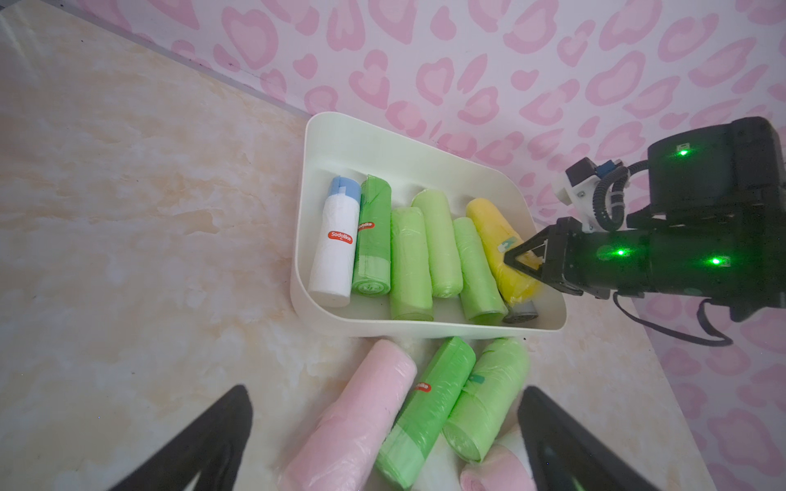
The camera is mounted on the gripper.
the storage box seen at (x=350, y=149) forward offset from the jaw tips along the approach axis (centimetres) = 34.4
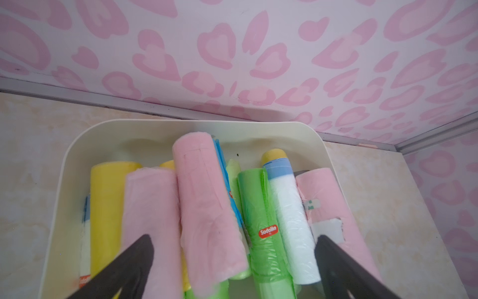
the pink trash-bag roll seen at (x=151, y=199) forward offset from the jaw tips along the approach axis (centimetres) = 4.4
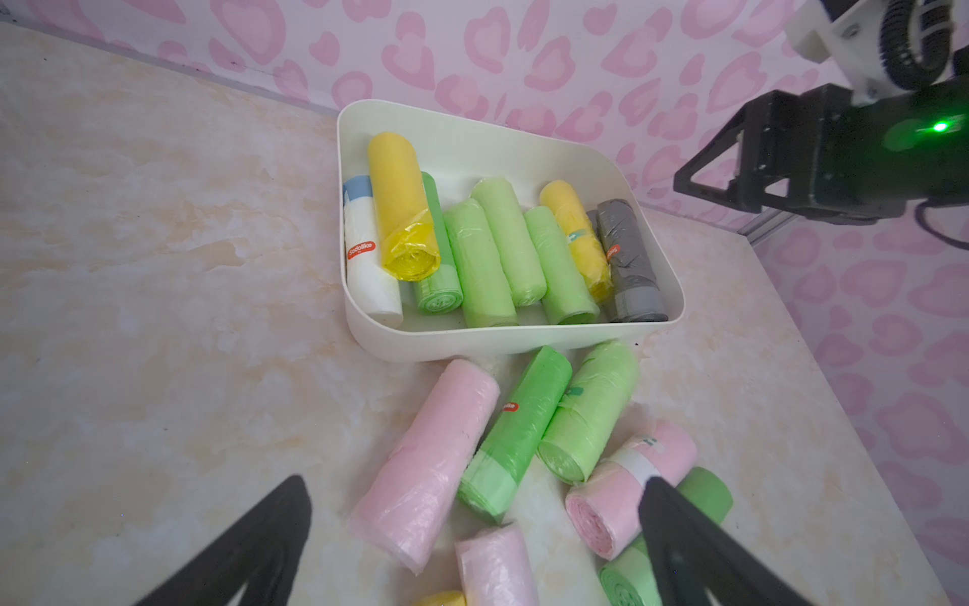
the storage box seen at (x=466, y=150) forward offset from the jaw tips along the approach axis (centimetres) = 38.9
